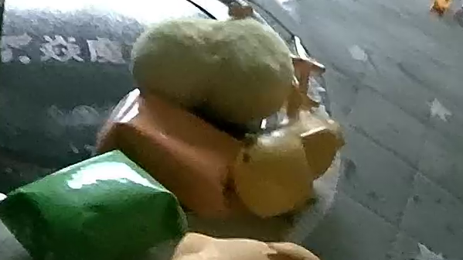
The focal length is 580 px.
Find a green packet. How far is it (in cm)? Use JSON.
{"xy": [97, 216], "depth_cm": 19.6}
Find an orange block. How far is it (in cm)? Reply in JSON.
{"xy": [174, 154], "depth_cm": 24.5}
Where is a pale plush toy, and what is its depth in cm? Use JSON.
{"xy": [212, 69], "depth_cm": 26.8}
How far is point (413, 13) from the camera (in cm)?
50.0
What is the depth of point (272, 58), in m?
0.27
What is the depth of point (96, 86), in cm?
29.8
